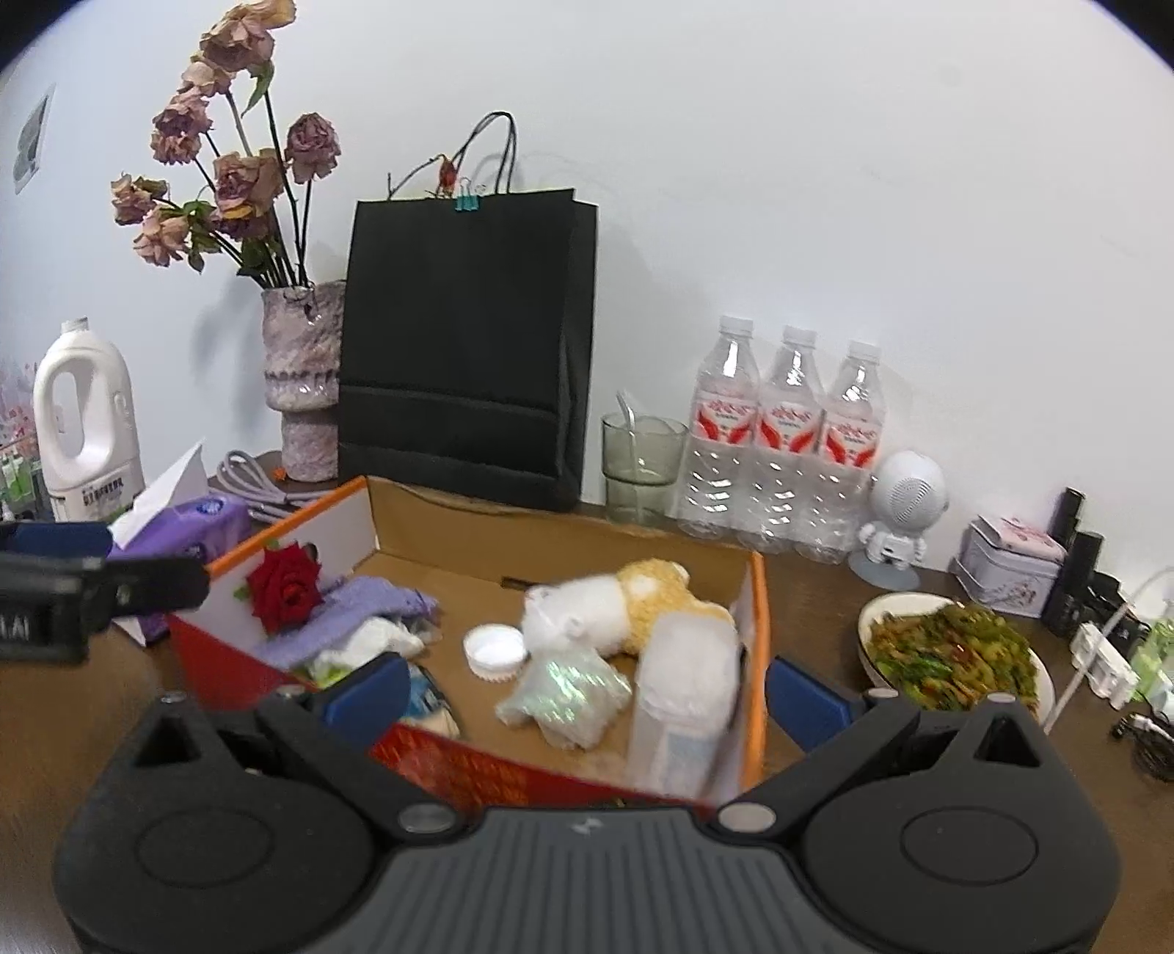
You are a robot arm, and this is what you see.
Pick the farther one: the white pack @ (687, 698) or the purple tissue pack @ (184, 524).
the purple tissue pack
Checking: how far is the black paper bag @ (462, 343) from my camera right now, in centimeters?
It's roughly 48.3 centimeters from the lens.
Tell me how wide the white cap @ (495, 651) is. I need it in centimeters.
Somewhere near 3.9 centimeters.
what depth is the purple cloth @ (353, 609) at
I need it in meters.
It's 0.342 meters away.
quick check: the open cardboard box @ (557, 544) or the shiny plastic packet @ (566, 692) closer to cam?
The shiny plastic packet is in front.
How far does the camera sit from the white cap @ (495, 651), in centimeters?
The camera is 34.1 centimeters from the white cap @ (495, 651).
